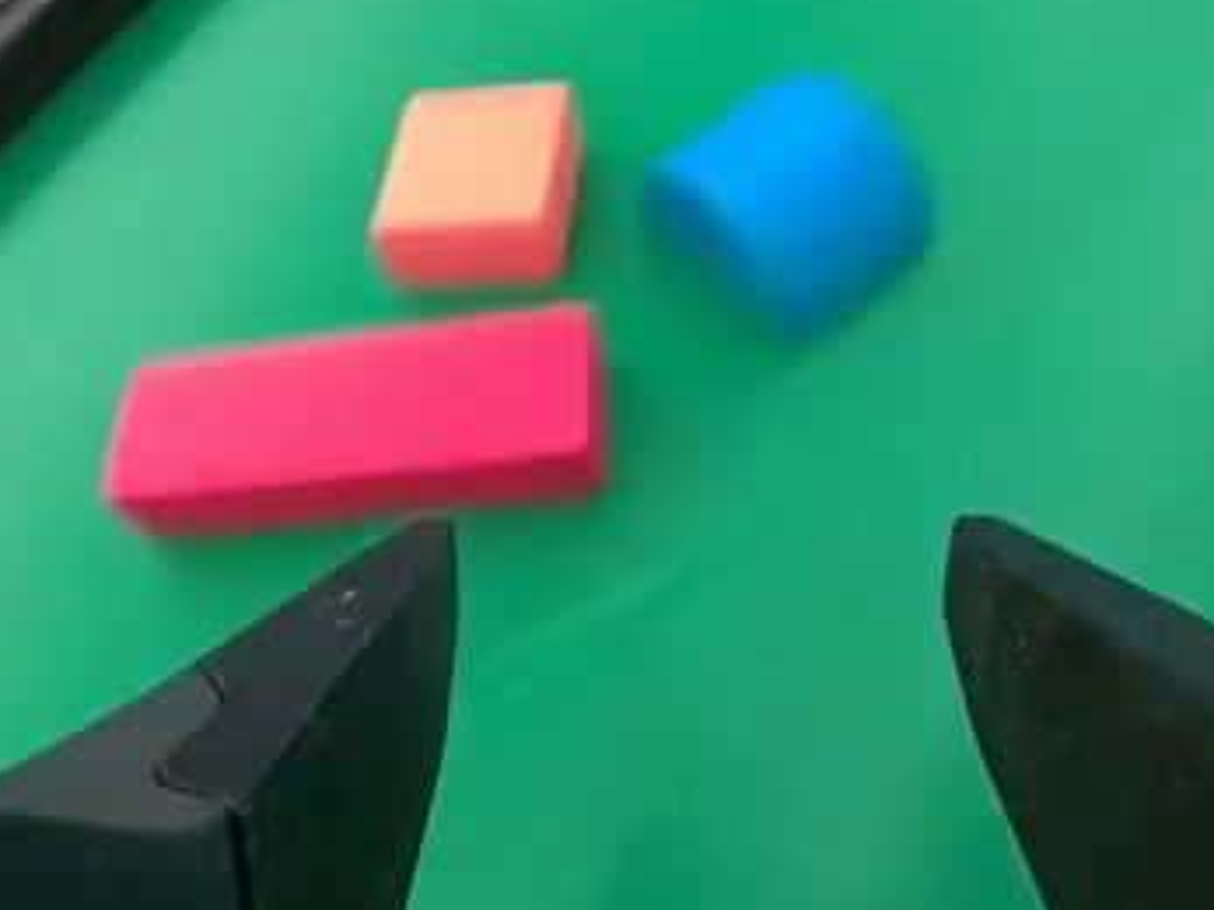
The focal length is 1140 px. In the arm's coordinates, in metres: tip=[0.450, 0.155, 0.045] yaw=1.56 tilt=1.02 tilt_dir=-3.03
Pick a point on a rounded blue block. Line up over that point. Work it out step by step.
Rounded blue block: pixel (792, 197)
Spot straight below the gripper: (744, 746)
Error right in the image ~ 0.014 m
Error up in the image ~ 0.071 m
Image right, in the arm's axes = (cos(yaw), sin(yaw)) = (cos(1.56), sin(1.56)) = (0.011, 1.000)
Image up, in the arm's axes = (-sin(yaw), cos(yaw)) = (-1.000, 0.011)
Move = error right * image right + error up * image up = 0.014 * (0.011, 1.000) + 0.071 * (-1.000, 0.011) = (-0.071, 0.015) m
Target = tip + move = (0.450, 0.155) + (-0.071, 0.015) = (0.379, 0.170) m
Length of the move = sqrt((-0.071)**2 + 0.015**2) = 0.073 m
Already lined up (within 0.02 m)? 0.073 >= 0.02, so no
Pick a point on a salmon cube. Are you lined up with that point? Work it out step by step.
Salmon cube: pixel (484, 180)
Spot straight below the gripper: (744, 746)
Error right in the image ~ -0.034 m
Error up in the image ~ 0.089 m
Image right, in the arm's axes = (cos(yaw), sin(yaw)) = (cos(1.56), sin(1.56)) = (0.011, 1.000)
Image up, in the arm's axes = (-sin(yaw), cos(yaw)) = (-1.000, 0.011)
Move = error right * image right + error up * image up = -0.034 * (0.011, 1.000) + 0.089 * (-1.000, 0.011) = (-0.089, -0.033) m
Target = tip + move = (0.450, 0.155) + (-0.089, -0.033) = (0.361, 0.122) m
Length of the move = sqrt((-0.089)**2 + (-0.033)**2) = 0.095 m
Lined up (within 0.02 m)? 0.095 >= 0.02, so no
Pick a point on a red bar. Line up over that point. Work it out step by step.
Red bar: pixel (358, 411)
Spot straight below the gripper: (744, 746)
Error right in the image ~ -0.051 m
Error up in the image ~ 0.047 m
Image right, in the arm's axes = (cos(yaw), sin(yaw)) = (cos(1.56), sin(1.56)) = (0.011, 1.000)
Image up, in the arm's axes = (-sin(yaw), cos(yaw)) = (-1.000, 0.011)
Move = error right * image right + error up * image up = -0.051 * (0.011, 1.000) + 0.047 * (-1.000, 0.011) = (-0.048, -0.050) m
Target = tip + move = (0.450, 0.155) + (-0.048, -0.050) = (0.402, 0.105) m
Length of the move = sqrt((-0.048)**2 + (-0.050)**2) = 0.069 m
Already lined up (within 0.02 m)? 0.069 >= 0.02, so no
